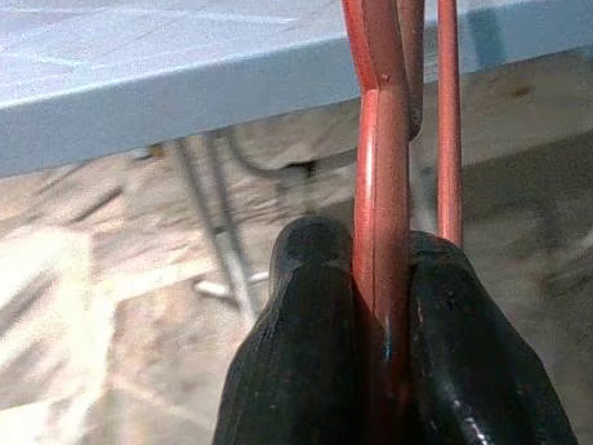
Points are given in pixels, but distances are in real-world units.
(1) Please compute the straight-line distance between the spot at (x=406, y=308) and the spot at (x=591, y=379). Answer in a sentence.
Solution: As the crow flies, the spot at (x=406, y=308) to the spot at (x=591, y=379) is 37.9in.
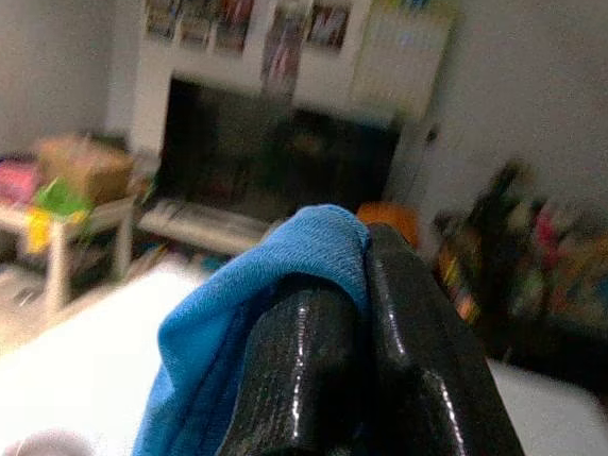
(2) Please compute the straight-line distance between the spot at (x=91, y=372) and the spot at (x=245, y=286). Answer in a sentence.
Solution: As the crow flies, the spot at (x=91, y=372) to the spot at (x=245, y=286) is 21.1in.
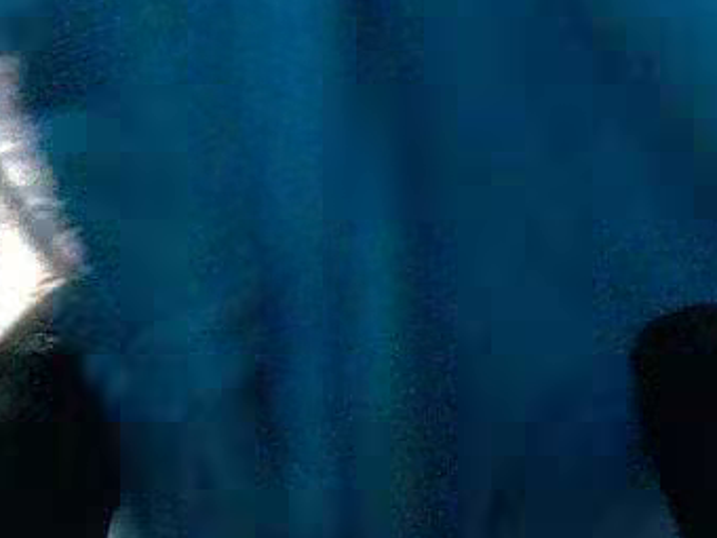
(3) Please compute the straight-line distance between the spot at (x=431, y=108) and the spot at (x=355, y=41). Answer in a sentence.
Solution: As the crow flies, the spot at (x=431, y=108) to the spot at (x=355, y=41) is 0.4in.
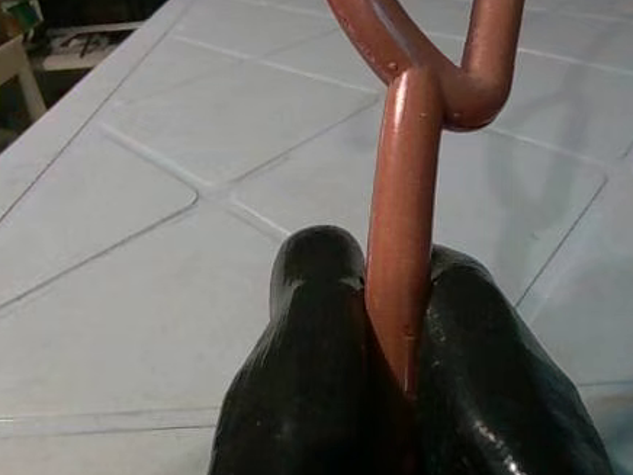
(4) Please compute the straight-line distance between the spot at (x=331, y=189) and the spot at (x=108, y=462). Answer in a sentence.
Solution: As the crow flies, the spot at (x=331, y=189) to the spot at (x=108, y=462) is 5.1in.
